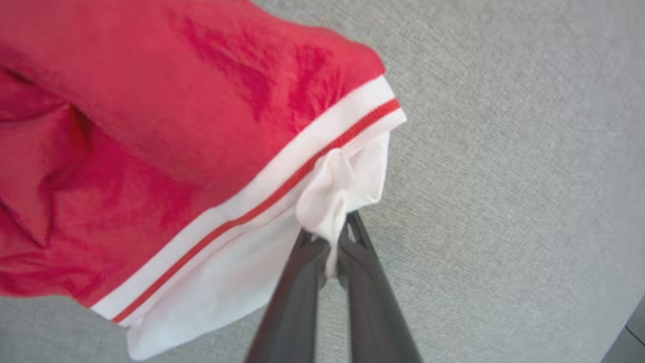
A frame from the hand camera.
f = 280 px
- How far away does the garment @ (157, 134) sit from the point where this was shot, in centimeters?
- approx. 10.4cm
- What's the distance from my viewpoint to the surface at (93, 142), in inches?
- approx. 4.4in
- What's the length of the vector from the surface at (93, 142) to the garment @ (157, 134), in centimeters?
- approx. 3.3cm
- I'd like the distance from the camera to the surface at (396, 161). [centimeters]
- approx. 14.7cm
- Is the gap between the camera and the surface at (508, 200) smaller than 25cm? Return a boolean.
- true
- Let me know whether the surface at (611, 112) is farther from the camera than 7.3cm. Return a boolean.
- true
